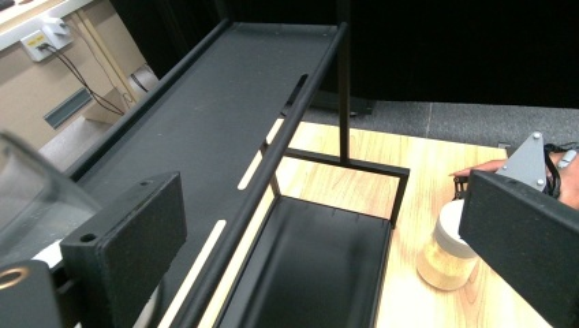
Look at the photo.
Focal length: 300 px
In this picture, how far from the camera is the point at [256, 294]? About 398 mm.
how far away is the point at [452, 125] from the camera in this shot Maybe 1302 mm.
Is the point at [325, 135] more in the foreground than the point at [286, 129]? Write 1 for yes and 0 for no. 0
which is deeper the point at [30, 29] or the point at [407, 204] The point at [30, 29] is further away.
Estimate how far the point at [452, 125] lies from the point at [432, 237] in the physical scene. Around 1139 mm.
